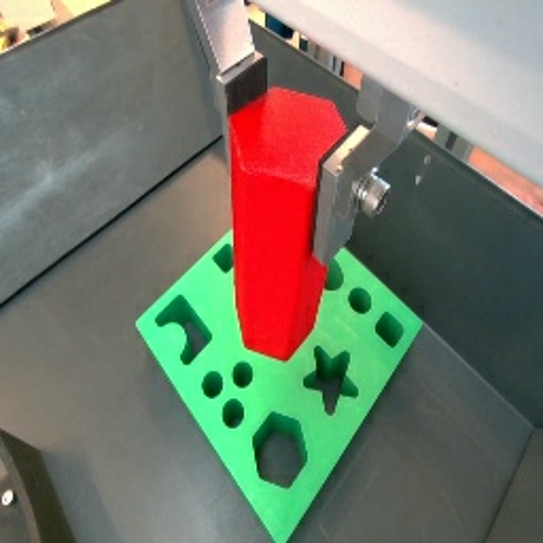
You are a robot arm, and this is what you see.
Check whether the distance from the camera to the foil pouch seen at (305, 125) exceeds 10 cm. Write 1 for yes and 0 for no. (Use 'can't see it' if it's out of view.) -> can't see it
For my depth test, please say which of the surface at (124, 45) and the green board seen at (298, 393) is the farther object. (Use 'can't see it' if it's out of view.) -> the surface at (124, 45)
